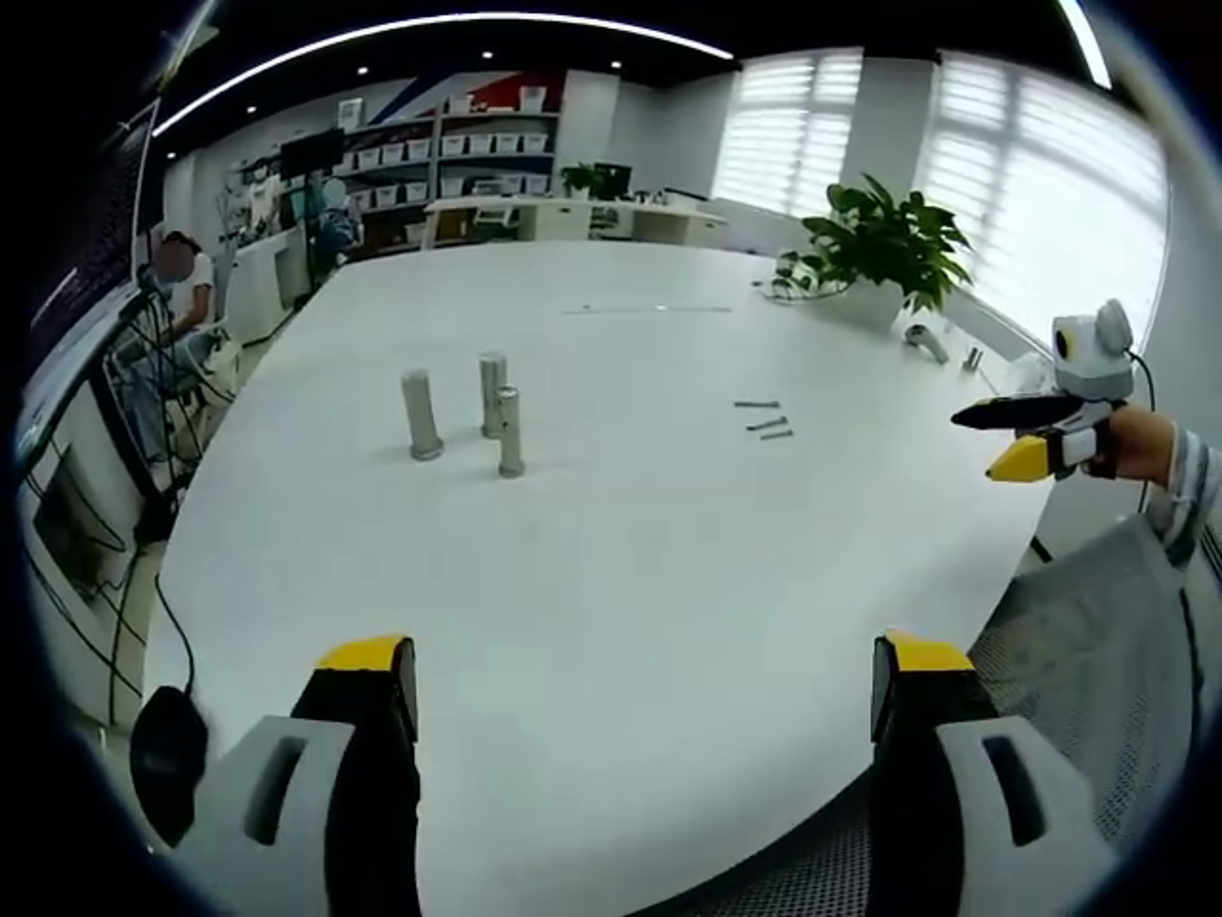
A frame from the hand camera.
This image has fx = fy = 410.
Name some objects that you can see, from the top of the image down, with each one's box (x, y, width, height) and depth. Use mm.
white storage bin: [468, 134, 25, 21]; 3328 mm
green potted plant: [559, 162, 42, 39]; 2695 mm
black monitor: [594, 162, 38, 39]; 2999 mm
green potted plant: [771, 174, 201, 157]; 657 mm
white storage bin: [439, 178, 25, 21]; 3570 mm
metal cylinder: [479, 352, 29, 87]; 263 mm
metal cylinder: [401, 371, 42, 89]; 236 mm
metal cylinder: [498, 386, 27, 92]; 266 mm

